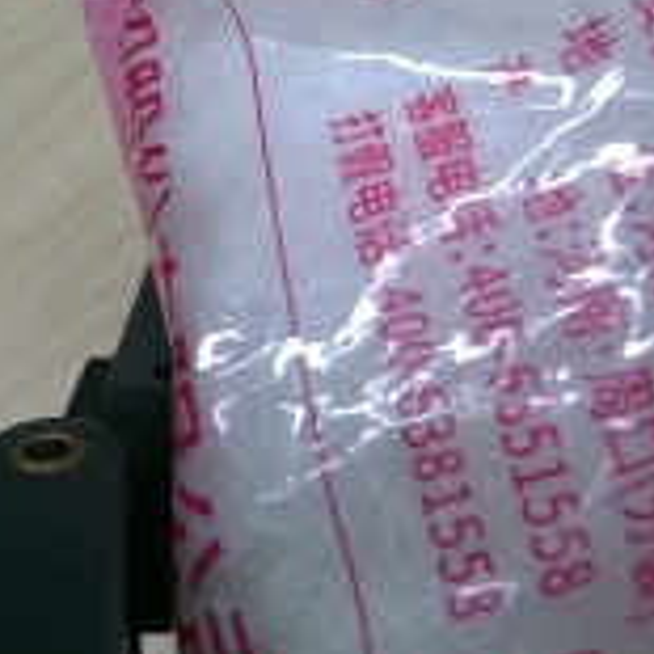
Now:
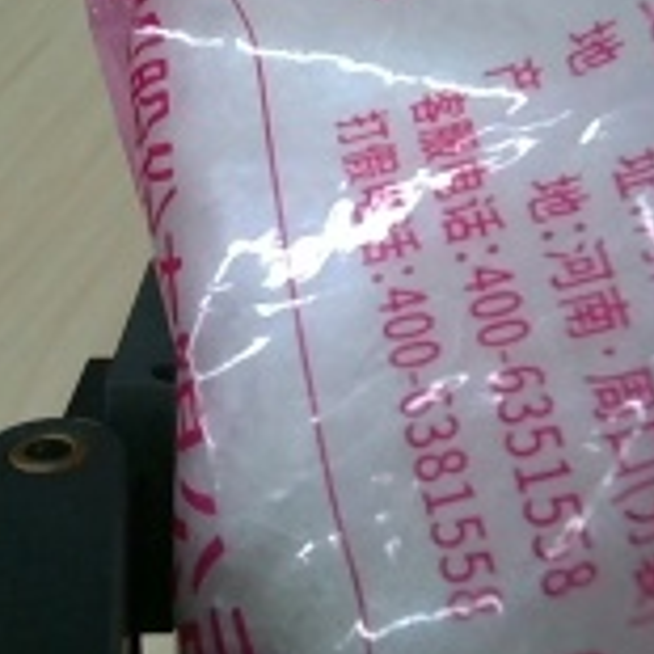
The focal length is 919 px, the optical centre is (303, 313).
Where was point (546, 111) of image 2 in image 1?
moved
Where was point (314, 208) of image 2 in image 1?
moved
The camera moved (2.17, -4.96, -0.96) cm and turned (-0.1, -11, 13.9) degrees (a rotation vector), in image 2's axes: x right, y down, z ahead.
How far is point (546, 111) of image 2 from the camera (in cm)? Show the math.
Same point in image 1: it moved, so can't triangulate
Estimated depth ≈ 8.3 cm
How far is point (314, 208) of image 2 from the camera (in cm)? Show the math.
Same point in image 1: it moved, so can't triangulate
Estimated depth ≈ 8.9 cm
